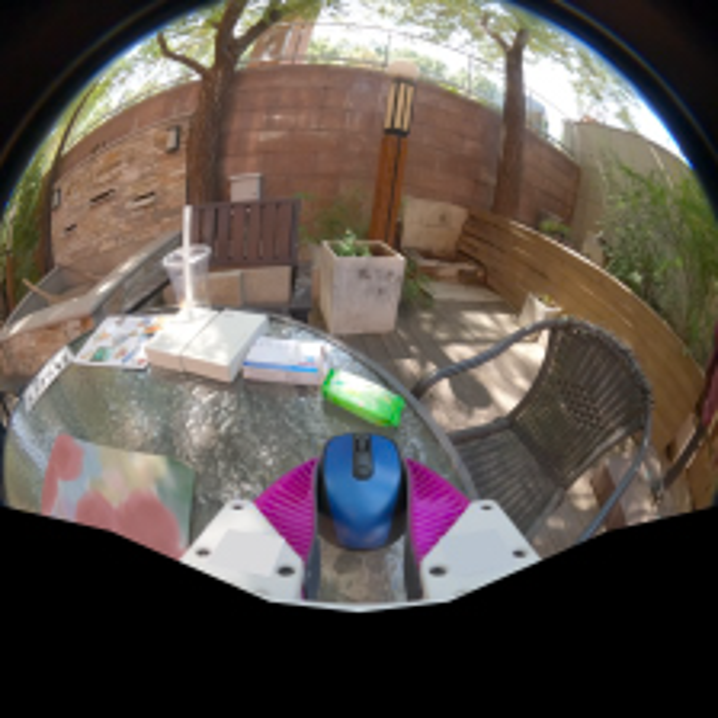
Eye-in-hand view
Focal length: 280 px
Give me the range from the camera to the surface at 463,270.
109.4 in
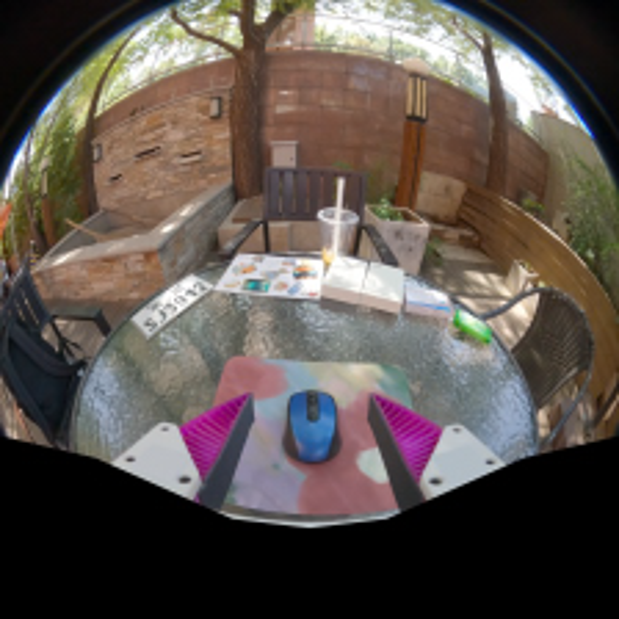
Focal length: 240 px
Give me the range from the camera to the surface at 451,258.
88.8 in
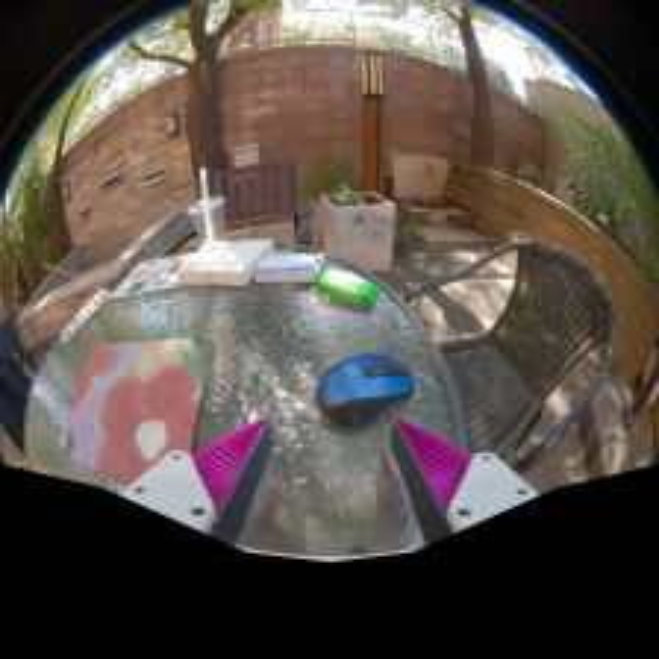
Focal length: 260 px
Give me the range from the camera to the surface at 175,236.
79.0 in
